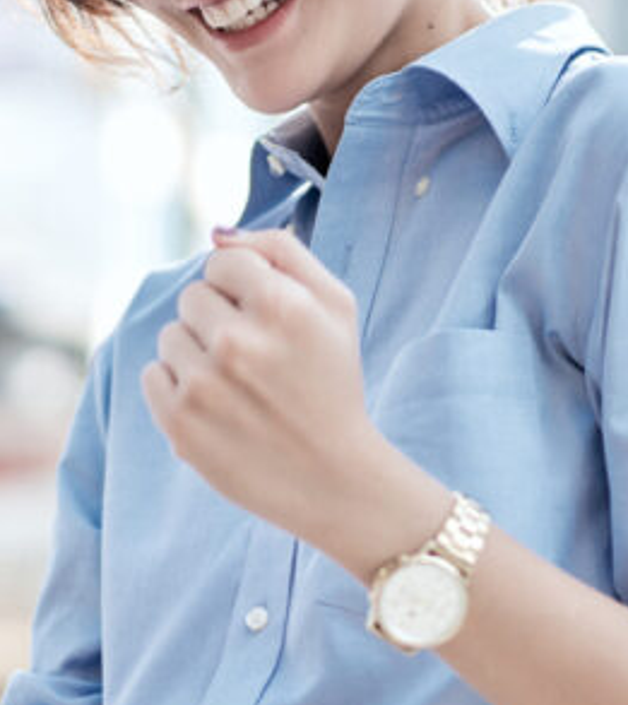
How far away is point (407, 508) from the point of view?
690 millimetres

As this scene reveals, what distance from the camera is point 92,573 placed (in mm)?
1016

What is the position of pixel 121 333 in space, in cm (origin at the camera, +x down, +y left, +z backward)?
(-1, 8, -104)

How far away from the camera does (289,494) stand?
0.69m

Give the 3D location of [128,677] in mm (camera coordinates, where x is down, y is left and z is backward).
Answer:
(115, 65, -892)

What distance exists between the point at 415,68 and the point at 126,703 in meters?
0.25

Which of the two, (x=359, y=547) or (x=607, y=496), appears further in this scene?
(x=607, y=496)

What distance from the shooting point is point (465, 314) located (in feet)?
2.73

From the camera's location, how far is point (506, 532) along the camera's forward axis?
0.74 metres

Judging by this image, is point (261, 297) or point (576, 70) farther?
point (576, 70)

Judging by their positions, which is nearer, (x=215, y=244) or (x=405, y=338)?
(x=215, y=244)

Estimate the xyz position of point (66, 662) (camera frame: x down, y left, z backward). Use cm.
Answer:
(12, 10, -101)

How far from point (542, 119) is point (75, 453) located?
0.28m

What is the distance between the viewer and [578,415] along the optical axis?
32.3 inches

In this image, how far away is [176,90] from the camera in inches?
46.1

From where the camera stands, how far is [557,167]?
0.85m

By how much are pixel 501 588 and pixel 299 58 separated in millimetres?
287

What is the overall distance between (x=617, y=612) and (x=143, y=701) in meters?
0.23

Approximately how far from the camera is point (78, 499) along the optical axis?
1044 mm

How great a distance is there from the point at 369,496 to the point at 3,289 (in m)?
29.7

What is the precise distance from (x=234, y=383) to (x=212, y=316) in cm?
2
